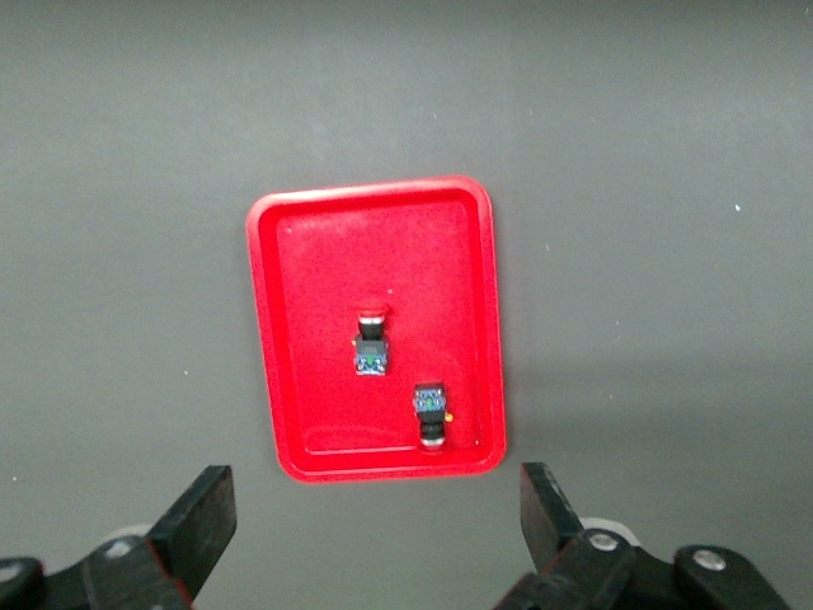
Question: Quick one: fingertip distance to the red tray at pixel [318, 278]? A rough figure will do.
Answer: 42 centimeters

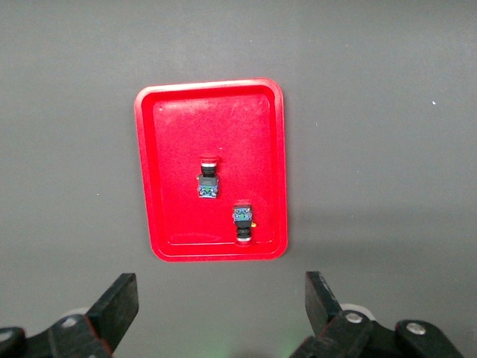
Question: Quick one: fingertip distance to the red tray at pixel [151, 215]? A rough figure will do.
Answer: 43 centimeters

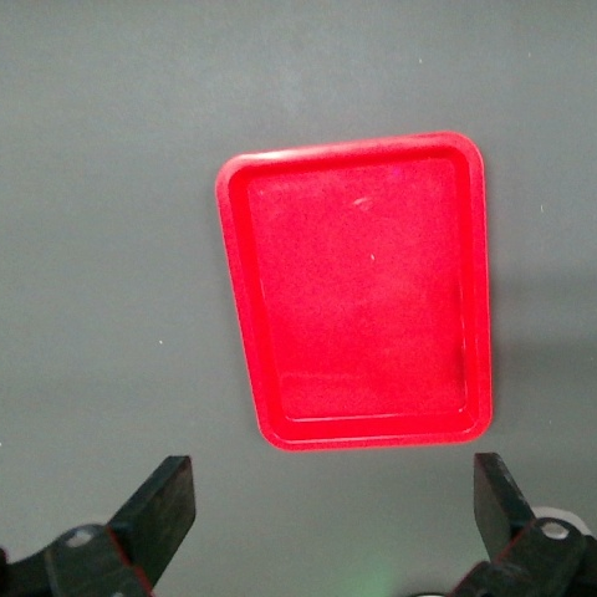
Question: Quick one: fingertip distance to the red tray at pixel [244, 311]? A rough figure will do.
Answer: 39 centimeters

